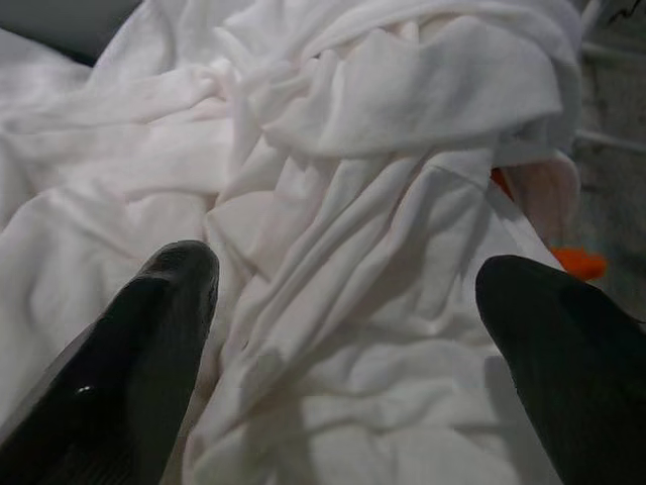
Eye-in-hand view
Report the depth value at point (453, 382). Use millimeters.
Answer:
139 mm
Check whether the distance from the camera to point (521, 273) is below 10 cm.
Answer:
yes
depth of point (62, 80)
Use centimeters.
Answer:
20.2 cm
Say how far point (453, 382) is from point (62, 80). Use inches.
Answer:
8.9 in
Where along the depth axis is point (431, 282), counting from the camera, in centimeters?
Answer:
13.8 cm
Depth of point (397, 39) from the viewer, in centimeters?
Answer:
12.4 cm
